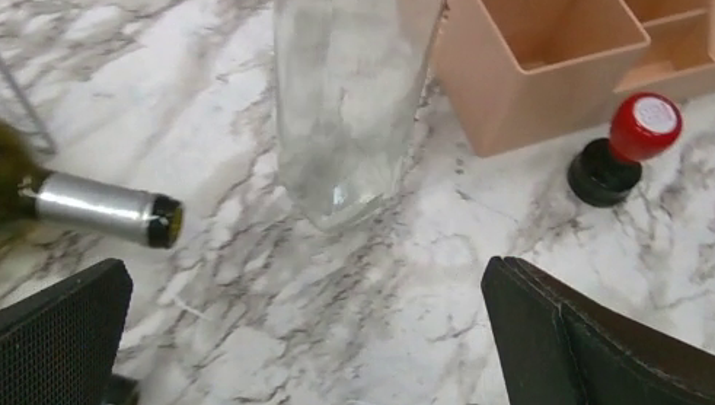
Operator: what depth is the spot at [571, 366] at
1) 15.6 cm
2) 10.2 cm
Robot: 2
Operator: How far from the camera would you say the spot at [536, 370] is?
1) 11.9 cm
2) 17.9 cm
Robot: 1
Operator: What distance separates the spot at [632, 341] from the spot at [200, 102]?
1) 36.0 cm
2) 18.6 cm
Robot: 1
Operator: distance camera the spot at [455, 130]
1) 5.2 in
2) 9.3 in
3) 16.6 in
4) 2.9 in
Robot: 3
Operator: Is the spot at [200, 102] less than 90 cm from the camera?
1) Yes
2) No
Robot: 1
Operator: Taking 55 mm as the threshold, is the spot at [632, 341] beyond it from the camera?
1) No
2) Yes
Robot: 2
